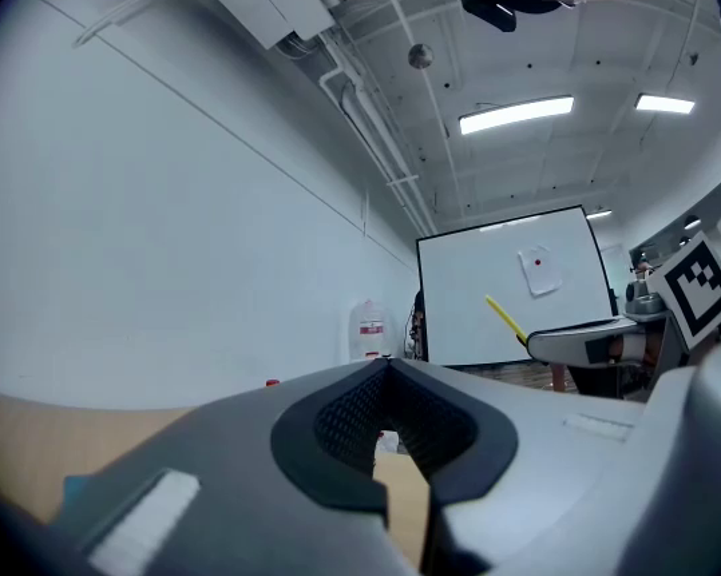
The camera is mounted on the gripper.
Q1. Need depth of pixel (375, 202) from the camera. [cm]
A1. Approx. 241.7 cm

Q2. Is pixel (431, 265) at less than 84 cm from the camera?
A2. No

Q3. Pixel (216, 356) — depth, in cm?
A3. Approx. 79.6 cm

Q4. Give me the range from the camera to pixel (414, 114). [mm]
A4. Approx. 1841 mm

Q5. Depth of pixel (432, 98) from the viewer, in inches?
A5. Approx. 46.7 in

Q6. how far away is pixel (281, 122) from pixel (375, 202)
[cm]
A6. Approx. 149.3 cm

